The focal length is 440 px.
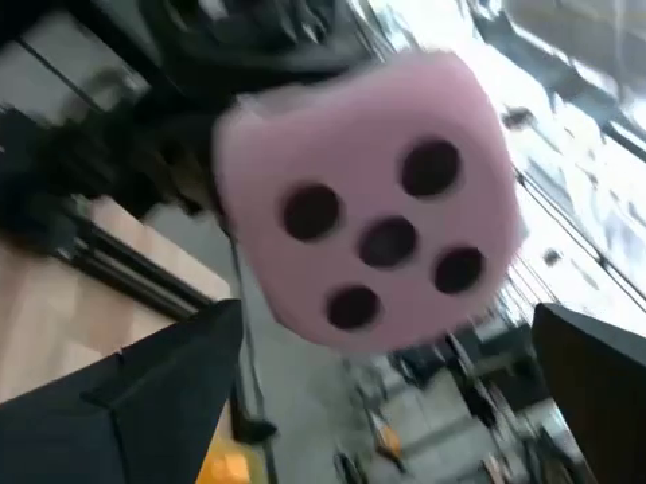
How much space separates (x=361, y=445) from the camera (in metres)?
3.277

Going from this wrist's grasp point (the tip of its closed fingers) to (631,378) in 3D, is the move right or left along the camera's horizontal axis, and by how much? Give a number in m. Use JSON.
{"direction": "right", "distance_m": 0.036}

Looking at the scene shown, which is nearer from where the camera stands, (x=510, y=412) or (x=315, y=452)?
(x=315, y=452)

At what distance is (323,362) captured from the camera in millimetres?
3671

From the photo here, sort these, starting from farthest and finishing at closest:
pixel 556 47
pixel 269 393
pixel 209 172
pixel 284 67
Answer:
pixel 556 47 → pixel 269 393 → pixel 209 172 → pixel 284 67

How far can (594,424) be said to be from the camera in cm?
8.2

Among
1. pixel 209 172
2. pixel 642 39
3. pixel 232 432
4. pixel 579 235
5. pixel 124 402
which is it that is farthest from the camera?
pixel 579 235

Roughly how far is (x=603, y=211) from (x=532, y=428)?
6.742 feet

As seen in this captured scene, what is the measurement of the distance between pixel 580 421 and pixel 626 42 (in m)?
4.002

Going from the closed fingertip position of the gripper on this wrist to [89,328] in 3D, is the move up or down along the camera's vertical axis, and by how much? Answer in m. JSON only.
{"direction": "down", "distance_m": 0.084}

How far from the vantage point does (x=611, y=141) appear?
3.522 m

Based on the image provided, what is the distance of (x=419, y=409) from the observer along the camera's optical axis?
354.5 centimetres

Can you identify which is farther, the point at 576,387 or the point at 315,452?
the point at 315,452

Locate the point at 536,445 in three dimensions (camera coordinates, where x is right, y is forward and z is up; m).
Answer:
(1.496, 2.966, -1.430)

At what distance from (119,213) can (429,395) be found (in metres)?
3.393

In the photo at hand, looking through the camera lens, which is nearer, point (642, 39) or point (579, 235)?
point (642, 39)

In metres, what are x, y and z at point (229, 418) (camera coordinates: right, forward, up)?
(-0.134, 0.638, -0.255)

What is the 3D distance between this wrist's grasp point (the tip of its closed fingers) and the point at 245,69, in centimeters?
11.8

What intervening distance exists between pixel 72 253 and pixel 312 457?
8.234ft

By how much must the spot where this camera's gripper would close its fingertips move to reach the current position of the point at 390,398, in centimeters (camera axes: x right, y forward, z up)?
(56.5, 359.2, -131.7)

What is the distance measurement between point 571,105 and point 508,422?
2742mm

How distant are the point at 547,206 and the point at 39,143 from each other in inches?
178.82

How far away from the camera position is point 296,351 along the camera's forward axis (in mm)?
3345

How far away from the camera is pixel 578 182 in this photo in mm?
3922

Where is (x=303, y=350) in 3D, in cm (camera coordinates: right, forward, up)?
(-14.9, 345.9, -85.0)

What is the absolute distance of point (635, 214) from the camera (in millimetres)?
3558

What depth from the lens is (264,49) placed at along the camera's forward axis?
0.643 feet
